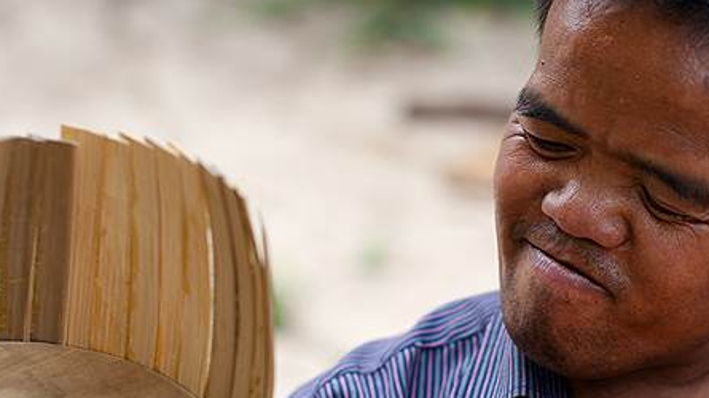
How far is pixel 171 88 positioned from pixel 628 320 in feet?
19.4

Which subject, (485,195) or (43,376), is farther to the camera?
(485,195)

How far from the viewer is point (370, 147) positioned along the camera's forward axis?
22.8 ft

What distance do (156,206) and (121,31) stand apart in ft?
22.4

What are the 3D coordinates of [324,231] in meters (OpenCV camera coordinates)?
(-0.11, 0.12, 5.86)

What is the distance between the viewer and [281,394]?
174 inches

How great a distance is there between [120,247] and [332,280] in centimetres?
395

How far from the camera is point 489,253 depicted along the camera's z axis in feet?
18.9

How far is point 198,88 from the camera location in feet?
24.3

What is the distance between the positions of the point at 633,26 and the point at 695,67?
7cm

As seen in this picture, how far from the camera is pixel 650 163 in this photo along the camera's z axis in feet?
4.88

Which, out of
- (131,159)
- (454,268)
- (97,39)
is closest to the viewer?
(131,159)

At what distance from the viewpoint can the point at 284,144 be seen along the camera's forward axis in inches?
268

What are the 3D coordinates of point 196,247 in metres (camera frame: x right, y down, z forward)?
(-0.14, 0.04, 1.37)

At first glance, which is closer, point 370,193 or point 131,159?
point 131,159

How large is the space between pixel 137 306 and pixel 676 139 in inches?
21.1

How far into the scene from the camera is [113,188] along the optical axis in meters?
1.40

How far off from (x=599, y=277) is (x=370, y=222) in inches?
177

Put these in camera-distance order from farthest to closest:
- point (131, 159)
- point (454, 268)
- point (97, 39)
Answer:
point (97, 39)
point (454, 268)
point (131, 159)

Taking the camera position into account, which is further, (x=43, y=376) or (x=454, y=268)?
(x=454, y=268)

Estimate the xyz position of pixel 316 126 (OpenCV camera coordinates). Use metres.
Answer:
(-0.17, -0.33, 7.12)

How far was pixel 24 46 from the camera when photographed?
7685 mm

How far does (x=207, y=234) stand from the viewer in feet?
4.42
